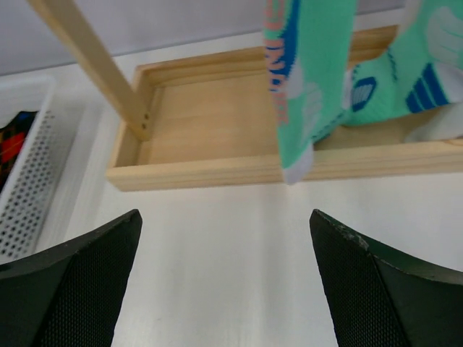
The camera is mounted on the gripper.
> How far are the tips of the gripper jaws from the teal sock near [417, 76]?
277 millimetres.
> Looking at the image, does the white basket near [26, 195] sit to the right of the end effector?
No.
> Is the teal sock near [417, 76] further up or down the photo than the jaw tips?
Up.
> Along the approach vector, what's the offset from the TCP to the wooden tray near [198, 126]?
291 millimetres.
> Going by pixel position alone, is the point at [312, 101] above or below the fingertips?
Above.
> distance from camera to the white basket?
415 millimetres.
